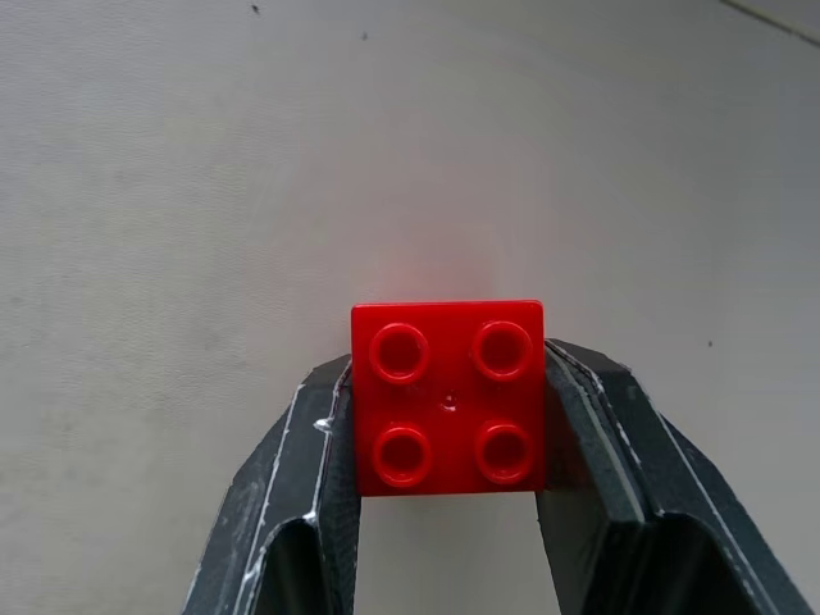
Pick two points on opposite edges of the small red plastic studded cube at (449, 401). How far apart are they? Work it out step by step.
Physical span ≈ 3.1 cm
Edges: (446, 302), (452, 492)
Span in pixels = √((452 − 446)² + (492 − 302)²) = 190 px
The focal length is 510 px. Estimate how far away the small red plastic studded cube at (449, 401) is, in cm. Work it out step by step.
Depth = focal length × physical span ÷ span in pixels = 510 × 3.1 ÷ 190 = 8.3 cm
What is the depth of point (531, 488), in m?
0.081
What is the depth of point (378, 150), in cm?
10.9
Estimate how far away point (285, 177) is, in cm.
10.7
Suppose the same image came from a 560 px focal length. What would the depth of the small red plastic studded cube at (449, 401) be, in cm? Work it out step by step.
Depth = focal length × physical span ÷ span in pixels = 560 × 3.1 ÷ 190 = 9.1 cm
